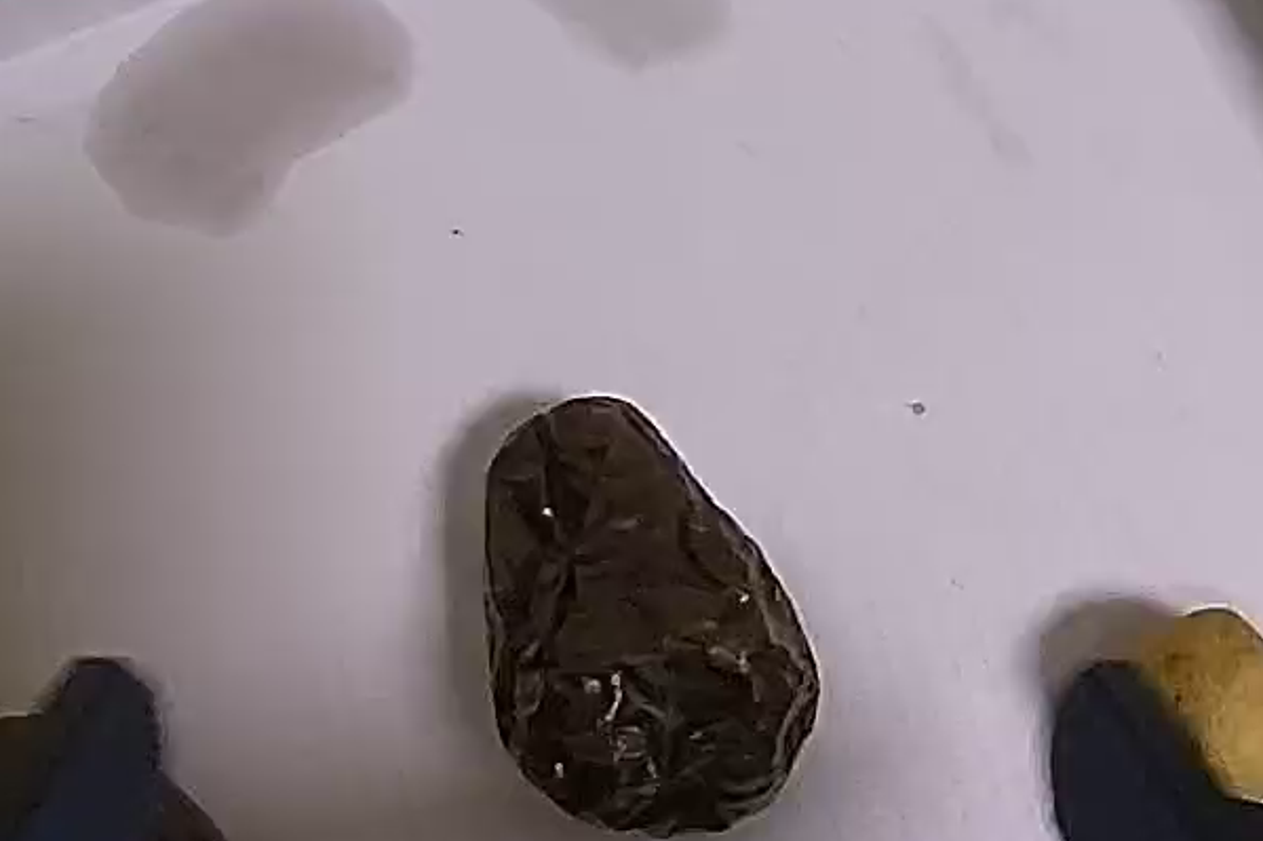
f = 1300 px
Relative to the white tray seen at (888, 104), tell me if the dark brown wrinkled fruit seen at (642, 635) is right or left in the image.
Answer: left
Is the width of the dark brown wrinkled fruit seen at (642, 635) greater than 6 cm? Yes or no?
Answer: No.
